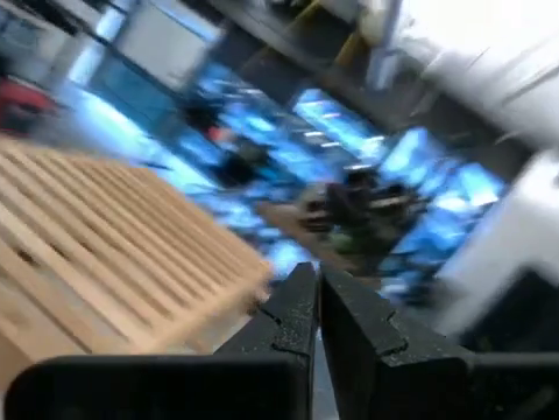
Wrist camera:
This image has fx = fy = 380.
ok so point (207, 300) and point (436, 256), which one is further away from the camera in this shot
(1) point (436, 256)
(2) point (207, 300)
-> (1) point (436, 256)
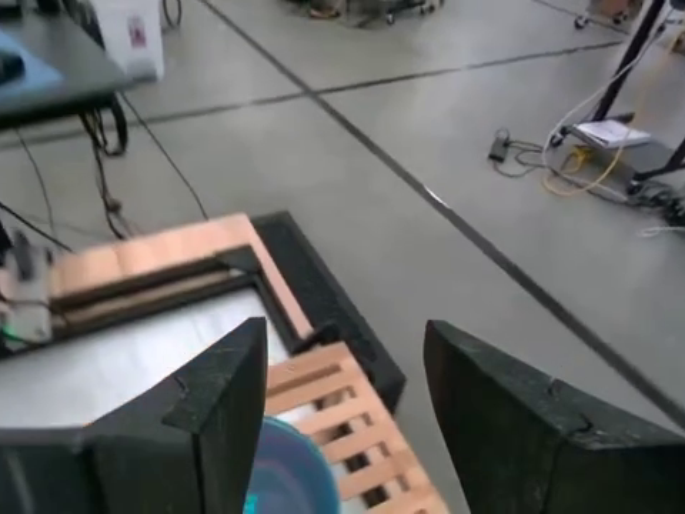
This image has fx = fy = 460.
ok so point (638, 301) and point (581, 79), which one is further away from the camera in this shot
(1) point (638, 301)
(2) point (581, 79)
-> (2) point (581, 79)
